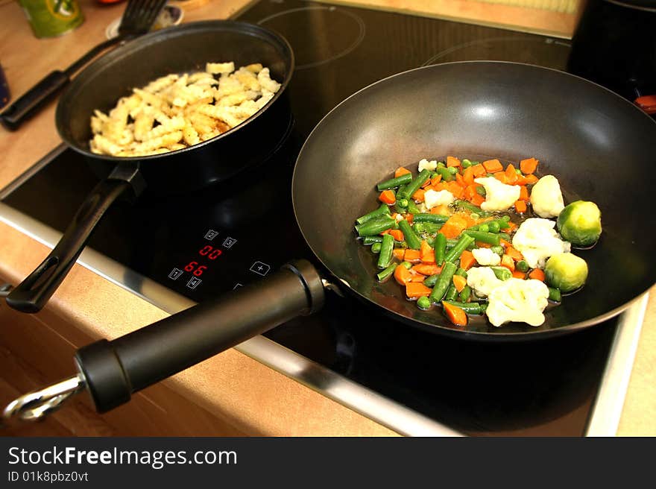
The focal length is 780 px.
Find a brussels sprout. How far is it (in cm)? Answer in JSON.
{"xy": [580, 223], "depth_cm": 58.1}
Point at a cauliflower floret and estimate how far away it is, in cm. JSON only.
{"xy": [517, 302], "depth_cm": 54.3}
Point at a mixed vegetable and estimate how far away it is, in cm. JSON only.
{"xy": [480, 238], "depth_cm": 61.8}
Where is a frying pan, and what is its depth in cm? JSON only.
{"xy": [170, 164], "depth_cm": 65.7}
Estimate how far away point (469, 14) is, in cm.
87.0
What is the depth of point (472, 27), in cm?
84.5
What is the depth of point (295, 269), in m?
0.521
